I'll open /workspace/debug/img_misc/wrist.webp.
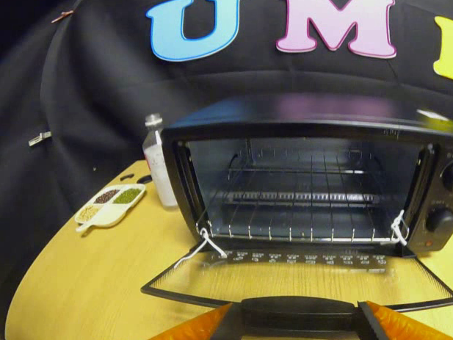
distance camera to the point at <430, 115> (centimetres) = 21.1
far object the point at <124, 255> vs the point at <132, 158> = point at <132, 158>
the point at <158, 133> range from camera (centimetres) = 39.0
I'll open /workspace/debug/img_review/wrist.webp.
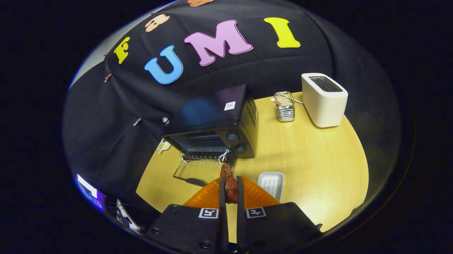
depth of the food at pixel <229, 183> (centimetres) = 11.6
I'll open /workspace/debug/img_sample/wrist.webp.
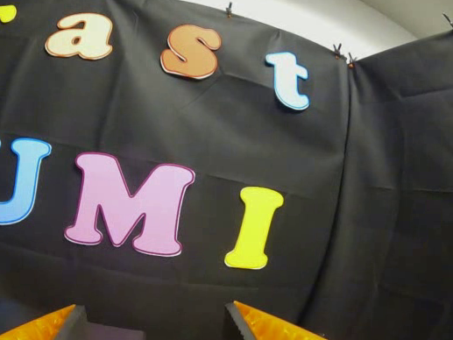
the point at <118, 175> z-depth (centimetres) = 77.5
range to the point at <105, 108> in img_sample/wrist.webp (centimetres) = 78.2
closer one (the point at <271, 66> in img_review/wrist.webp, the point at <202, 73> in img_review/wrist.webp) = point at <271, 66> in img_review/wrist.webp
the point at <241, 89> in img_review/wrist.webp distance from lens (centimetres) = 37.8
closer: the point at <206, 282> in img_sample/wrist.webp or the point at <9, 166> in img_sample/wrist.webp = point at <9, 166> in img_sample/wrist.webp
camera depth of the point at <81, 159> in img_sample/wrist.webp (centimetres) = 74.3
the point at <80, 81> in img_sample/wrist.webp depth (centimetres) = 76.0
